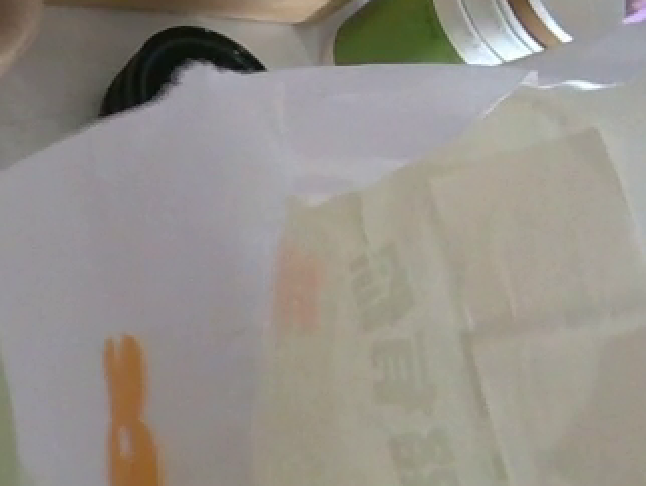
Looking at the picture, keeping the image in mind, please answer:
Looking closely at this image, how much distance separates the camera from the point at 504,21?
1.250 feet

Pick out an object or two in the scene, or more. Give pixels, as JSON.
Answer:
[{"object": "thin bag wall", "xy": [370, 342]}]

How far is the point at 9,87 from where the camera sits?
0.341m

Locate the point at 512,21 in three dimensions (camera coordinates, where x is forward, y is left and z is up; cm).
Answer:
(37.9, -8.5, 10.1)

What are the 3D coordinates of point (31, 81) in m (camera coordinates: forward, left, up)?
(0.349, 0.134, 0.075)

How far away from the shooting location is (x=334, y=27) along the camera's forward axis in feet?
1.599

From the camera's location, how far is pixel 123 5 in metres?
0.385

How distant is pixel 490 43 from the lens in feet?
1.290

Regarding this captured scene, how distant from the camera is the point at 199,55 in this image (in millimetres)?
369

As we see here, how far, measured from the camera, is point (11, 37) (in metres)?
0.285

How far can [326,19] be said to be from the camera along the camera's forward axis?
483 mm
